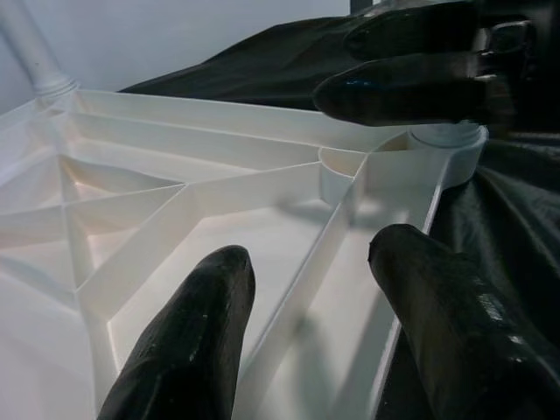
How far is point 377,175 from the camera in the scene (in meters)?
0.205

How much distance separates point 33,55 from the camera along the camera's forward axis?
0.376 metres

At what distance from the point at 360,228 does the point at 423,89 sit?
8.0 centimetres

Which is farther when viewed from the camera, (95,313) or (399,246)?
(95,313)

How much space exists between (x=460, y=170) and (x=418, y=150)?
0.091ft

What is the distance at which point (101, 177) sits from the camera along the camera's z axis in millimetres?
260

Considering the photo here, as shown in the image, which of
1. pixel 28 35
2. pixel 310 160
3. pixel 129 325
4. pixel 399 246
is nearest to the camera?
pixel 399 246

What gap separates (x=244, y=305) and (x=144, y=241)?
0.402 ft

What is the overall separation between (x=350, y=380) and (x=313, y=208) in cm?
9.8

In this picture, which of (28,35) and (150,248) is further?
(28,35)

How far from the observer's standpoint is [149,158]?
28.6 cm

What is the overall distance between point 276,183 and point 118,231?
101mm

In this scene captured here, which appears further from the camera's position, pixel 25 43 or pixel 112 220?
pixel 25 43

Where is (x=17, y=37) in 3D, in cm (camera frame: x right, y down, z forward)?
(-27.7, -17.9, 36.4)

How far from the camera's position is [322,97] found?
154 millimetres

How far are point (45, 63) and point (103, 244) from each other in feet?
0.972

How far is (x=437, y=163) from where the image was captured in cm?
19.0

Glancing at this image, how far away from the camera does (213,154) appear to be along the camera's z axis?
263 mm

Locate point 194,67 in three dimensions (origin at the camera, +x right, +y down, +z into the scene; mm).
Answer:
(-122, -195, 485)

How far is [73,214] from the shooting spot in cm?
21.8

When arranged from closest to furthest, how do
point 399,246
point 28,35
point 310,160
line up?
point 399,246, point 310,160, point 28,35

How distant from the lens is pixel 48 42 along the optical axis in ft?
1.255

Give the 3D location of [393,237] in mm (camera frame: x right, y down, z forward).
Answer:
(28, 7, 90)
